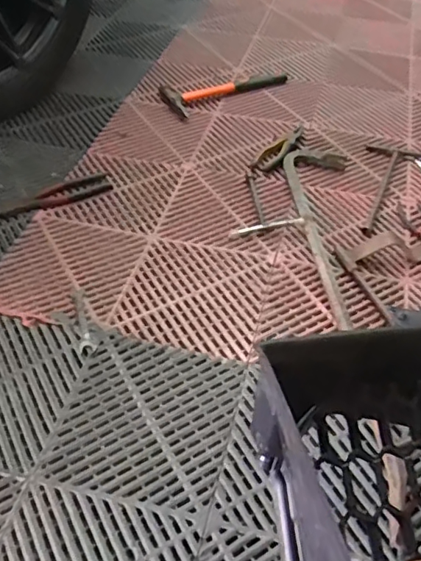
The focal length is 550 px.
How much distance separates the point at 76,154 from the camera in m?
1.057

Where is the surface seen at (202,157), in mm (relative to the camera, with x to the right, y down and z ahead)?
(-15, -237, 1046)

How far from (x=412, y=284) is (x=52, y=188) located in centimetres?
62.8

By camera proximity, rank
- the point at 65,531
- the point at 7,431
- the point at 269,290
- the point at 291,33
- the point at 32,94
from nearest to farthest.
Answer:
the point at 65,531 → the point at 7,431 → the point at 269,290 → the point at 32,94 → the point at 291,33

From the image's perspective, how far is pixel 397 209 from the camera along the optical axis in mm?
933

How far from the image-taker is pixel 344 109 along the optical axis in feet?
3.888

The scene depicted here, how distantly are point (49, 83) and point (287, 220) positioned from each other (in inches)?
25.75

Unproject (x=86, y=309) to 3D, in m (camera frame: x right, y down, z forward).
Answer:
(-0.171, 0.039, 0.773)

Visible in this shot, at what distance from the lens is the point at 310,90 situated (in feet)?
4.113

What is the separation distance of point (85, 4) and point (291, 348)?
3.733 feet

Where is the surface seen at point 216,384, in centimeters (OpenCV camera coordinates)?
(0.8, 13.0, 69.2)

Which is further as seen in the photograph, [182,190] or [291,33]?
[291,33]

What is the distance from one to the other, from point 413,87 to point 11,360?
1.082 meters

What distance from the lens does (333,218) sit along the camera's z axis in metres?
0.916

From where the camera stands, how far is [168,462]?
62.6 cm

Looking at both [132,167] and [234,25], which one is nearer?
[132,167]

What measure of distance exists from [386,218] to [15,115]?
787 millimetres

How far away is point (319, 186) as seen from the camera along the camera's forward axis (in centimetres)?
97.4

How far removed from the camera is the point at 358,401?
17.23 inches

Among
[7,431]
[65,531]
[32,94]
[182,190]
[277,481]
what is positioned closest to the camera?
[277,481]

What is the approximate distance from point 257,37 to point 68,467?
4.054 feet

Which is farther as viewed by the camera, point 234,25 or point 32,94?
point 234,25

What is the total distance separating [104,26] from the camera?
1538mm
